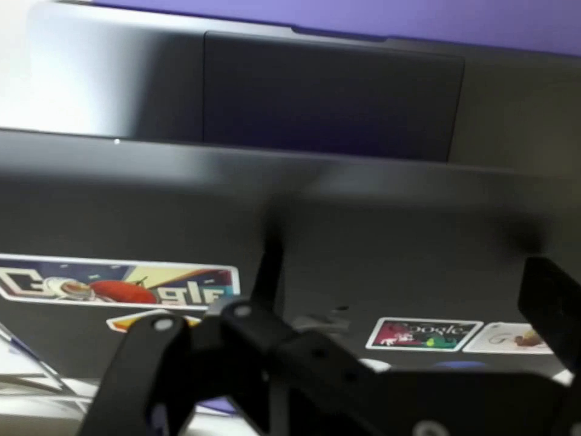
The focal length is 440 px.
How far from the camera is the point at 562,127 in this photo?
0.795 ft

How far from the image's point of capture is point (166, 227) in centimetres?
14.6

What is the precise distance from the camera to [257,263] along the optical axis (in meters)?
0.16

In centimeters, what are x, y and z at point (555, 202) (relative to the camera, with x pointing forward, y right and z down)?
(13.3, 8.3, -0.5)

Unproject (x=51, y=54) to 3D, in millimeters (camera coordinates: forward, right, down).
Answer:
(232, -119, -82)

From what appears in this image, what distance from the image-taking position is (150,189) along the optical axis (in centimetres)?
13.2

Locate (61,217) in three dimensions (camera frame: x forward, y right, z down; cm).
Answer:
(14.3, -7.1, 0.0)

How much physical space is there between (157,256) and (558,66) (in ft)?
0.74

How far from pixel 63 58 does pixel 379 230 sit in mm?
187

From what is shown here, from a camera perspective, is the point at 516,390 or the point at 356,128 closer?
the point at 516,390

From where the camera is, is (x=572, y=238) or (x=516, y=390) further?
(x=572, y=238)

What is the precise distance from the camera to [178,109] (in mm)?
239

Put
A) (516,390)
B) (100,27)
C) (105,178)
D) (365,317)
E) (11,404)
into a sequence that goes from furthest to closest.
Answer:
1. (11,404)
2. (100,27)
3. (365,317)
4. (105,178)
5. (516,390)

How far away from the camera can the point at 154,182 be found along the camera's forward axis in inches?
5.11

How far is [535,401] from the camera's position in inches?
3.30

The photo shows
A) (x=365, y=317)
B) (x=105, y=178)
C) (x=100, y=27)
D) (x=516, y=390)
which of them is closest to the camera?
(x=516, y=390)

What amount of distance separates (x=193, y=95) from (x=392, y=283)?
14.4cm

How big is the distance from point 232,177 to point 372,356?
5.55 inches

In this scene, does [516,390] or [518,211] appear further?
[518,211]

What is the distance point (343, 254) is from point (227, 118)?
4.71 inches

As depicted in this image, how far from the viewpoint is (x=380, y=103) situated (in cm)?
23.9

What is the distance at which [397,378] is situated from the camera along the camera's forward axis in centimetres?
8.2

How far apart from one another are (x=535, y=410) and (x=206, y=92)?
0.21 m
